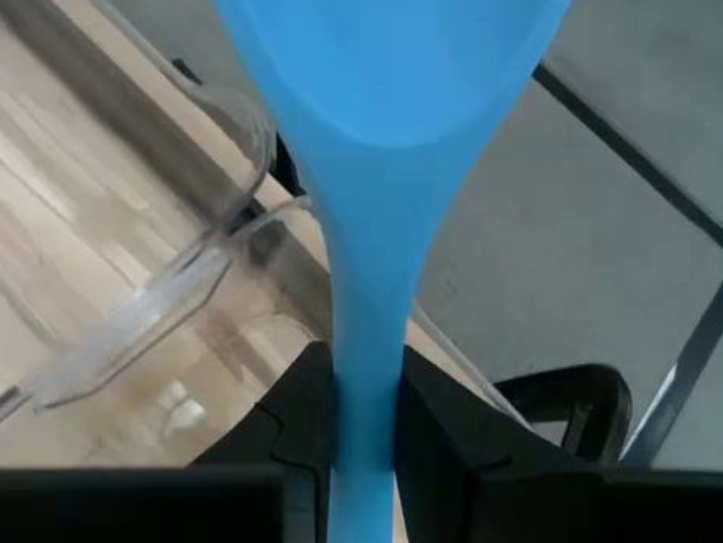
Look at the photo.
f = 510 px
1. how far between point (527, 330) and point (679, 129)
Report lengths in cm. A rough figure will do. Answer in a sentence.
The real-world distance between point (527, 330) and point (679, 129) is approximately 96 centimeters.
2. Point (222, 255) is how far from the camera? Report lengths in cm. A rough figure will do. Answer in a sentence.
Point (222, 255) is at a depth of 27 centimeters.
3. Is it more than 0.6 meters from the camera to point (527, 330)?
yep
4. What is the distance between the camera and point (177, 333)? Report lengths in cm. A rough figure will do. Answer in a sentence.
Seen from the camera, point (177, 333) lies at a depth of 25 centimeters.
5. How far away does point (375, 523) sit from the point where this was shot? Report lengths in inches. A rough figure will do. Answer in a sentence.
Along the camera's viewing axis, point (375, 523) is 4 inches out.
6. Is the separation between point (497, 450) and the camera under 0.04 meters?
nope
